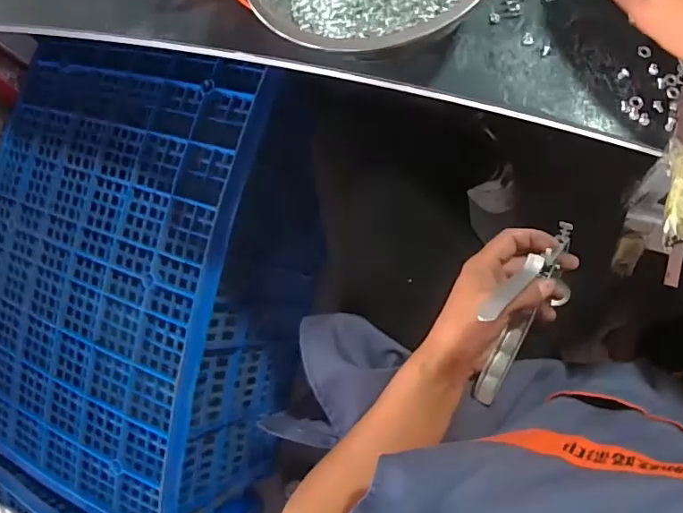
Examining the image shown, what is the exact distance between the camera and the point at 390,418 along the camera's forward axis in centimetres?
41.7

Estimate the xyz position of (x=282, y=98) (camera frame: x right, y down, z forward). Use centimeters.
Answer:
(-8.2, -19.8, 68.8)

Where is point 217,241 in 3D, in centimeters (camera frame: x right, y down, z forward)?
(-14.0, -1.5, 60.5)

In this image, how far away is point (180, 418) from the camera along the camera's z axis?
60.5cm

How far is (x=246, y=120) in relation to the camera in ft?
2.022

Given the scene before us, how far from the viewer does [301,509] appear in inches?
16.70

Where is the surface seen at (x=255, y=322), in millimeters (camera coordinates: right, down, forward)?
(-121, 90, 755)

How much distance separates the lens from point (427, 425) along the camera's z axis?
419 mm

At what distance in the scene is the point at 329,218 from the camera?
508 millimetres

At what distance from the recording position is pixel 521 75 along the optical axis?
0.372 m

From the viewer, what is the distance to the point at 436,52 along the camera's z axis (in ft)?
1.280

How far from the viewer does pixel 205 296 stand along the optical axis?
60.2cm

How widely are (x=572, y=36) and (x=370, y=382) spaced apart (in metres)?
0.325
